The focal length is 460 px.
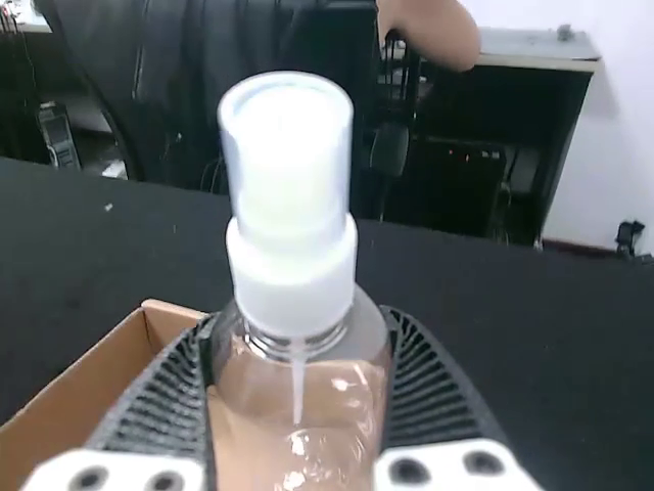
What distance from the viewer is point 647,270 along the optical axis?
0.337m

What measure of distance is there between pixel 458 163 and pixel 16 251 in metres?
1.327

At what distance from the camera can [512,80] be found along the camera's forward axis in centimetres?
143.1

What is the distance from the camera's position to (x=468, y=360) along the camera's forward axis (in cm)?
26.5

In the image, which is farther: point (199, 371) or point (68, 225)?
point (68, 225)

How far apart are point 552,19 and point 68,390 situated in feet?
5.658

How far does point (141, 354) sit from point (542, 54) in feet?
4.969

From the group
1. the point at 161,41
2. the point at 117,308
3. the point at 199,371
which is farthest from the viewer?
the point at 161,41

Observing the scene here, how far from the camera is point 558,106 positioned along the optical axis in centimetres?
147.9

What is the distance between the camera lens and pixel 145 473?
7.4 cm

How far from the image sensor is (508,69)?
1.412 meters

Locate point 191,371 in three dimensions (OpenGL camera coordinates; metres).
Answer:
(-0.028, -0.029, -0.101)

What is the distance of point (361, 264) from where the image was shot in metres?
0.339

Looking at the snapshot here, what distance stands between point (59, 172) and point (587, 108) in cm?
154.2

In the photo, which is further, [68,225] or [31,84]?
[31,84]

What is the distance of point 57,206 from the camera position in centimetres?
40.3

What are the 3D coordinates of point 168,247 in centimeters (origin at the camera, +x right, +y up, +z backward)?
(-11.4, -0.5, -34.8)
